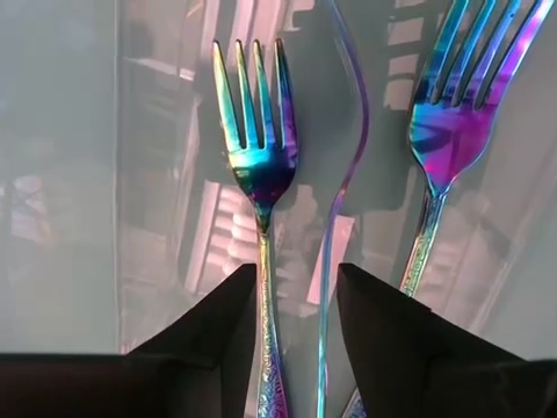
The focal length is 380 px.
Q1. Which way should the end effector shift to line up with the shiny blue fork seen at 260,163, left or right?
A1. Left.

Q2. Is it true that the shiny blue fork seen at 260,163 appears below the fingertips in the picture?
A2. No.

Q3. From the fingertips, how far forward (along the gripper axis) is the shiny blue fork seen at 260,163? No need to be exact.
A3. 2 centimeters.

